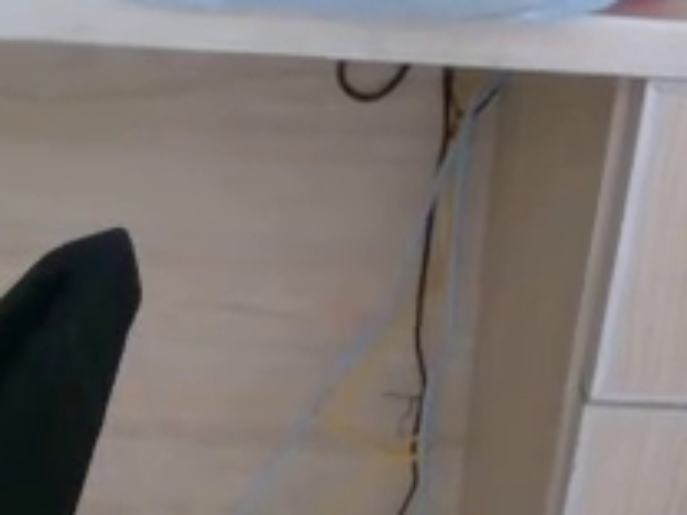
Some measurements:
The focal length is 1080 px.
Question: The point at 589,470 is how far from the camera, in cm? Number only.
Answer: 44.6

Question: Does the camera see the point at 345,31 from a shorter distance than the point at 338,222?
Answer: yes

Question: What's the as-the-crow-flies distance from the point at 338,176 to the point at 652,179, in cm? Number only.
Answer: 54.3

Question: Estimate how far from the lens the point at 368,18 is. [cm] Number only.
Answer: 31.9

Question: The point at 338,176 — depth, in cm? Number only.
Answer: 88.8

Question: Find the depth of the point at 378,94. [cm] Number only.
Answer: 84.4

